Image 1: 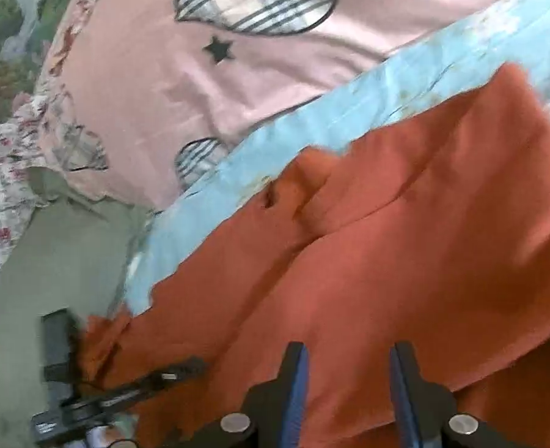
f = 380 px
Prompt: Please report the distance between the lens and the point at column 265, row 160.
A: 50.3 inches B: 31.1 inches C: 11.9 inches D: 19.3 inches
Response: D: 19.3 inches

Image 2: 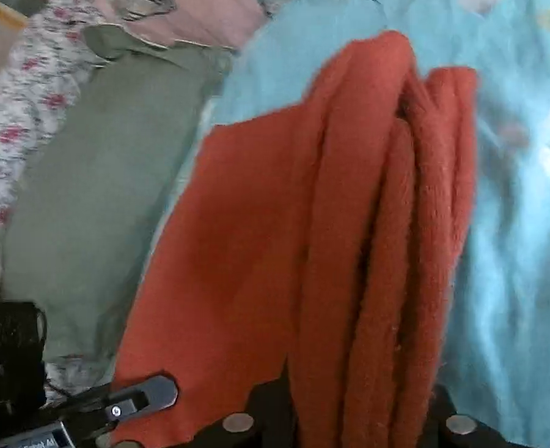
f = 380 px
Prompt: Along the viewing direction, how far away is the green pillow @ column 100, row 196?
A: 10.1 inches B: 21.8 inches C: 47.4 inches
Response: B: 21.8 inches

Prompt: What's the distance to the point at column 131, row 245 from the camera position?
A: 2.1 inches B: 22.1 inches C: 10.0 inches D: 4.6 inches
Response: B: 22.1 inches

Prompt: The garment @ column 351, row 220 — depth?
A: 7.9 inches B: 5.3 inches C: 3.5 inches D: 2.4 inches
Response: C: 3.5 inches

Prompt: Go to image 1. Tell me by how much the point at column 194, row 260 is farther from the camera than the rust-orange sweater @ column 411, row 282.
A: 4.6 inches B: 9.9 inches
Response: B: 9.9 inches

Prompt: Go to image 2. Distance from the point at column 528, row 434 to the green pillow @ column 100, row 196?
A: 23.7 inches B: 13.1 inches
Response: A: 23.7 inches

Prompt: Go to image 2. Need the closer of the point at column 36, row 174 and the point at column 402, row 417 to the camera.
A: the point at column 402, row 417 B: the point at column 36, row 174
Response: A: the point at column 402, row 417

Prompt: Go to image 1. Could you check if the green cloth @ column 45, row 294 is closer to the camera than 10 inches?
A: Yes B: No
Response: B: No

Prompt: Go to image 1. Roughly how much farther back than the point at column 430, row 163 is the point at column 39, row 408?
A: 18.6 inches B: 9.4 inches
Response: B: 9.4 inches

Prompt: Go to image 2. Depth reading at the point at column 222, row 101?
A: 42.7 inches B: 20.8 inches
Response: B: 20.8 inches

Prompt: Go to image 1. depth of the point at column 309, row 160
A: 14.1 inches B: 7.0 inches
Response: A: 14.1 inches

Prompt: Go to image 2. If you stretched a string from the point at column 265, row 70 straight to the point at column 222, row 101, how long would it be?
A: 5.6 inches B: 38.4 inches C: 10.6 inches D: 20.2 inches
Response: A: 5.6 inches

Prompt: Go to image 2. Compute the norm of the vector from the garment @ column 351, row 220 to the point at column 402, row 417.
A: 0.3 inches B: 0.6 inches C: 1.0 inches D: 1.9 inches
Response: D: 1.9 inches

